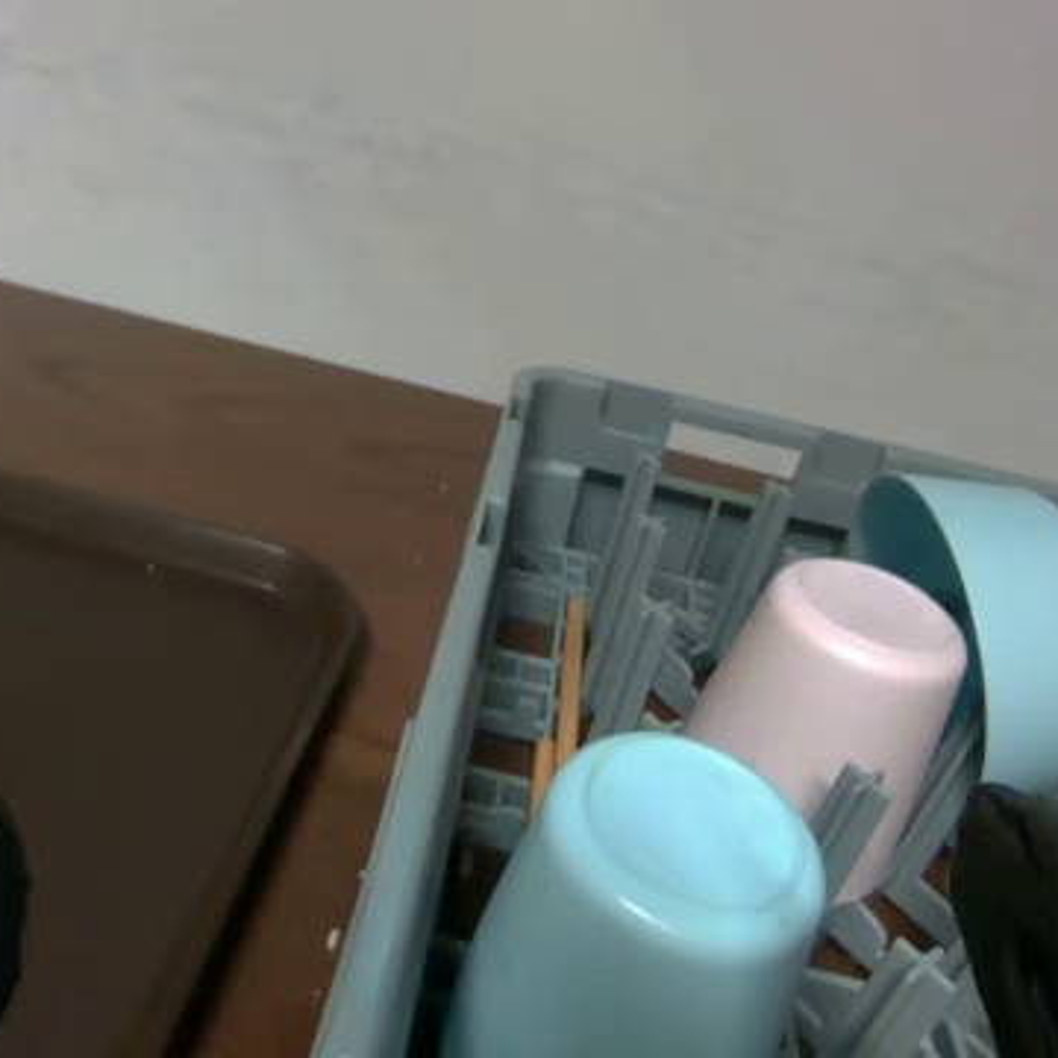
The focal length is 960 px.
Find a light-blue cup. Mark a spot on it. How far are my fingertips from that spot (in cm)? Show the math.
Where the fingertips would meet: pixel (462, 875), depth ≈ 9.5 cm
Light-blue cup: pixel (645, 936), depth ≈ 16.9 cm
Forward = object depth - fingertip depth = 16.9 - 9.5 = 7.4 cm
Right of the fingertips ≈ 3.2 cm
Down from the fingertips ≈ 3.8 cm
Straight-line distance = √(forward² + right² + down²) = √(7.4² + 3.2² + 3.8²) = 8.9 cm
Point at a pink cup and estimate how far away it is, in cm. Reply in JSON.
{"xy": [830, 692], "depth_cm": 25.7}
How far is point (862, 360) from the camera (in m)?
0.563
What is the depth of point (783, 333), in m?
0.565
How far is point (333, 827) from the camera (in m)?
0.308
